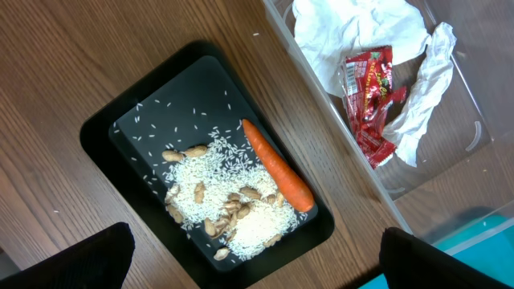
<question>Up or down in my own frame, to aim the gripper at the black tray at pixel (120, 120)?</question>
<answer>Down</answer>
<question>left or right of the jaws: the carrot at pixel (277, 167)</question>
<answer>Right</answer>
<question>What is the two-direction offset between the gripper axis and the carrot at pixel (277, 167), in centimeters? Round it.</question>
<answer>2 cm to the right / 9 cm down</answer>
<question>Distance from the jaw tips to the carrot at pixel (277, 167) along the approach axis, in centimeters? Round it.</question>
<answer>20 cm</answer>
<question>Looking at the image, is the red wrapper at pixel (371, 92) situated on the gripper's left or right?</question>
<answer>Right</answer>
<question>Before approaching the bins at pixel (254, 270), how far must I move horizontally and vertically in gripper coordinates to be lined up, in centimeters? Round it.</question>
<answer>1 cm to the left / 23 cm down</answer>
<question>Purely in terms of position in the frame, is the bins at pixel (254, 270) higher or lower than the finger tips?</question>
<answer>Lower</answer>
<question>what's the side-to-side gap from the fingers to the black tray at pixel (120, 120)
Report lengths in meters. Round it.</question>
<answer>0.17 m to the left</answer>
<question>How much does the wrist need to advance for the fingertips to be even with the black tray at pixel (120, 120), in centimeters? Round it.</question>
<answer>23 cm</answer>
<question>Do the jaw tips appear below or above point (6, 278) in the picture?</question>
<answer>Above</answer>
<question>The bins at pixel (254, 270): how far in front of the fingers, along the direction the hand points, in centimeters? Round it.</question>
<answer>17 cm</answer>
